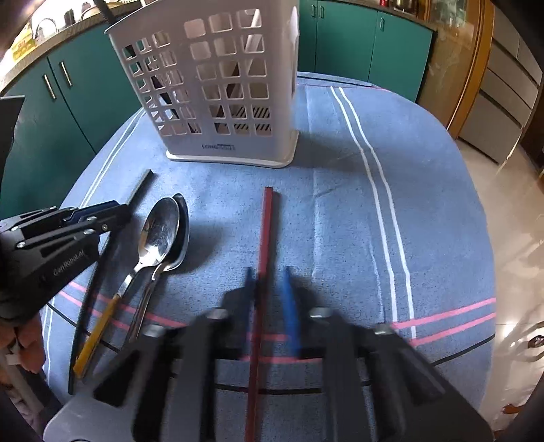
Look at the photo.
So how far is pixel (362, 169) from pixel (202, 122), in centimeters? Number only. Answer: 14.8
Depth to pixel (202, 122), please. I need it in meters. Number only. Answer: 0.154
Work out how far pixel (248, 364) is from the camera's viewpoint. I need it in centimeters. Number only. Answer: 10.2
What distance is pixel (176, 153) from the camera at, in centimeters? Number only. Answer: 19.4
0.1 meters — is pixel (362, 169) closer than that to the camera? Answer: No.
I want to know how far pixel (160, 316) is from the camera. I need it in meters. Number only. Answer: 0.118
